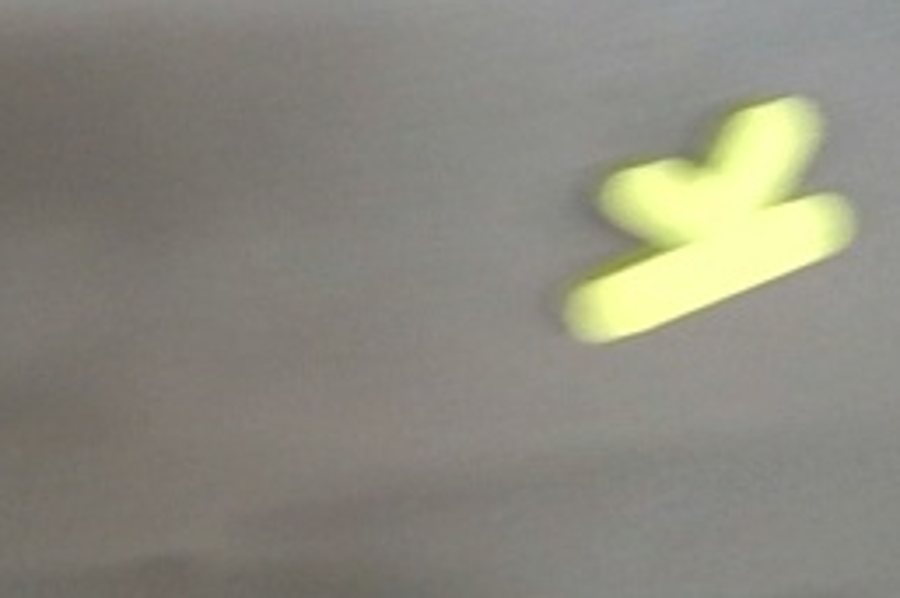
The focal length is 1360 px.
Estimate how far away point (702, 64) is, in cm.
17.5
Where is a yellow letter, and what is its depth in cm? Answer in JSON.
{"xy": [709, 222], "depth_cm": 17.2}
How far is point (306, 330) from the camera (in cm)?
18.3
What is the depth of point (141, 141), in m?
0.178
